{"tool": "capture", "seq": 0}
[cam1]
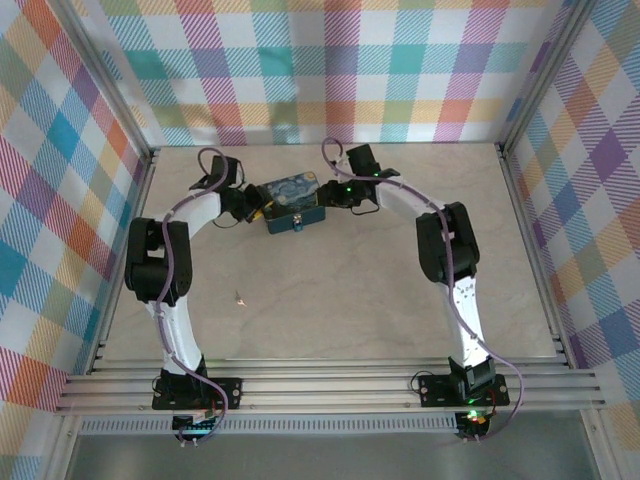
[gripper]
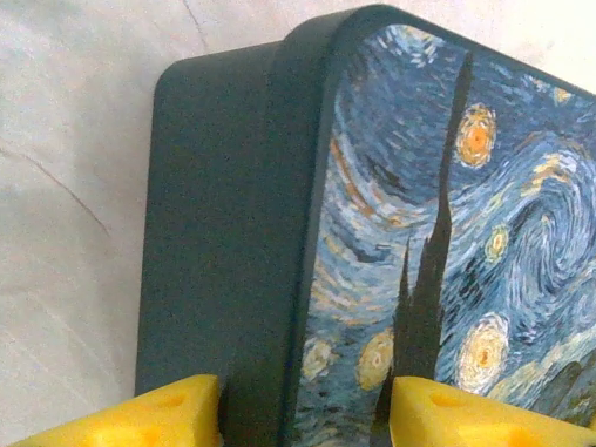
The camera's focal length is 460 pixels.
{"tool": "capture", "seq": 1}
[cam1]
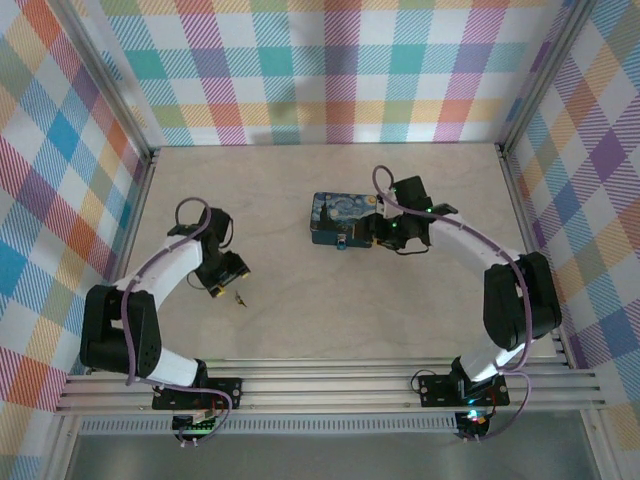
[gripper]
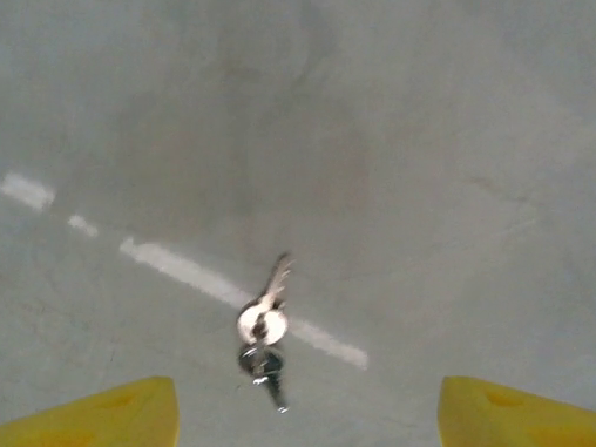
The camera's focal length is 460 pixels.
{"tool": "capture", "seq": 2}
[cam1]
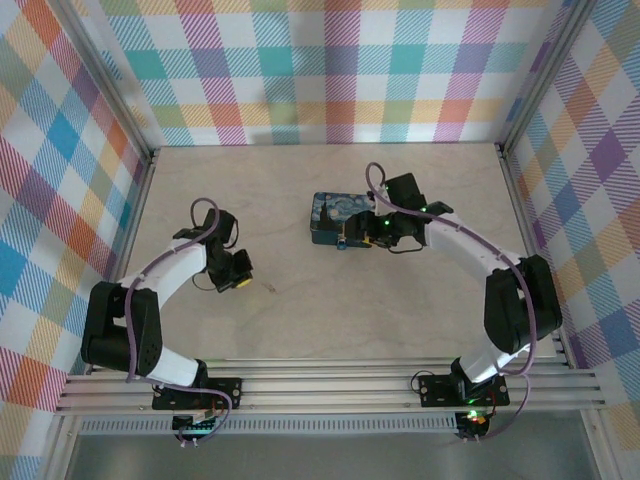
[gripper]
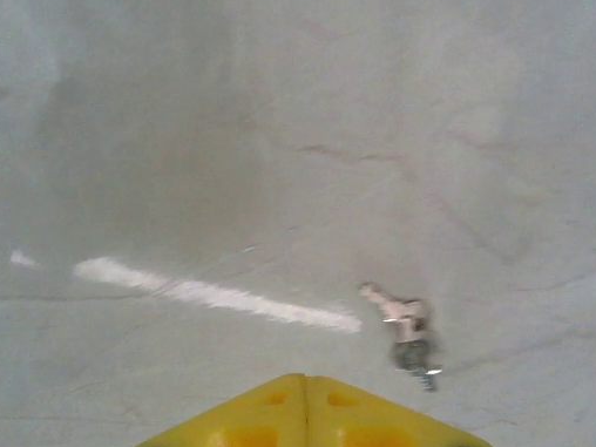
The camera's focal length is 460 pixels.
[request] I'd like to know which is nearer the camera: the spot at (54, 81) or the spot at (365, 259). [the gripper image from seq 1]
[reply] The spot at (54, 81)
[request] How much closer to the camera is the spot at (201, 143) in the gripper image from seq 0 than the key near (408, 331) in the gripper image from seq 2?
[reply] 50 mm
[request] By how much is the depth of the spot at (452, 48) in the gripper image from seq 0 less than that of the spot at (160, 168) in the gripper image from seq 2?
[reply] 23 mm
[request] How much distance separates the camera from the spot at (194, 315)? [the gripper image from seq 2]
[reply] 126 mm
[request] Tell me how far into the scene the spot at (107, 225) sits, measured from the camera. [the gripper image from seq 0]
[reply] 124 mm
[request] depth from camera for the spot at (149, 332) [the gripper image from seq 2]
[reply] 124 mm
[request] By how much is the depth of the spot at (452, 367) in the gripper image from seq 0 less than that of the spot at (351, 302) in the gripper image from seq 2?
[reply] 36 mm
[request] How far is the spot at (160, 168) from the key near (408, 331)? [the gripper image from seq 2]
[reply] 94 mm
